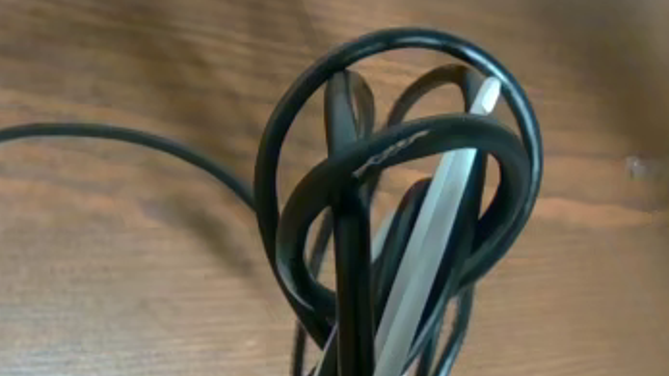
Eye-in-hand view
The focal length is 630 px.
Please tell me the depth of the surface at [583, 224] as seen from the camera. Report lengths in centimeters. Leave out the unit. 38.8
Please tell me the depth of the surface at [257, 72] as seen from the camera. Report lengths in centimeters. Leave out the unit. 30.1
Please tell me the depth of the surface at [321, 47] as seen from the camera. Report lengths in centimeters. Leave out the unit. 31.7
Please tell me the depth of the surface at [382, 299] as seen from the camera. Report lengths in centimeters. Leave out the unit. 9.5
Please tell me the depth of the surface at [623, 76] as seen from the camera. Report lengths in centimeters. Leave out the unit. 41.4
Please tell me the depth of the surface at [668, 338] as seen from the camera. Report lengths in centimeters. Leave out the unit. 41.6
